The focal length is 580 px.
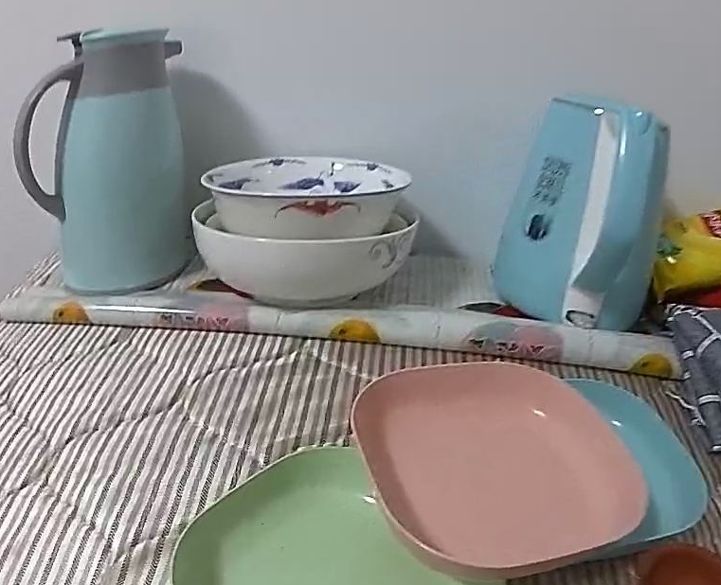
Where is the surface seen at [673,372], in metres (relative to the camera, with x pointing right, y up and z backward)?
(0.261, -0.056, -0.437)

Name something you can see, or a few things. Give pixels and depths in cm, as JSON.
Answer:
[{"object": "rolled mat", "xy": [340, 321], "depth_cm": 44.9}, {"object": "blue plate", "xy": [662, 463], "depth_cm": 32.9}, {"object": "pink plate", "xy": [496, 477], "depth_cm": 29.2}, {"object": "blue thermos jug", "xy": [117, 165], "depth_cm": 46.8}, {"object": "blue kettle", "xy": [586, 217], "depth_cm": 44.1}]

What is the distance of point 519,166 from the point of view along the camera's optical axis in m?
0.587

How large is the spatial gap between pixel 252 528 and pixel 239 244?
217 millimetres

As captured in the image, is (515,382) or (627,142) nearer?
(515,382)

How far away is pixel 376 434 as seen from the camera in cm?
30.0

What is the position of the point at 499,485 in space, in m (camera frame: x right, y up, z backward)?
(0.073, -0.100, -0.287)

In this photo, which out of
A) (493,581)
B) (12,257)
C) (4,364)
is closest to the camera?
(493,581)

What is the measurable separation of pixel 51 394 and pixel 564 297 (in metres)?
0.413

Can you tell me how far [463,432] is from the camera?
31.9cm

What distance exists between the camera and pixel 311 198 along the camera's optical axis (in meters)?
0.426

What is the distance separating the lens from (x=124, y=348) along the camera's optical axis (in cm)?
44.2

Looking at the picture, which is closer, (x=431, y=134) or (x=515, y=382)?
(x=515, y=382)

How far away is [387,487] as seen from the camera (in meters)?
0.267

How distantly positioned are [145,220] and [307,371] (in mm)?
215

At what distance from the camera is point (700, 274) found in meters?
0.501

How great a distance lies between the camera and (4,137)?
1.917 feet

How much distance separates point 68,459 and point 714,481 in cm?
44.4
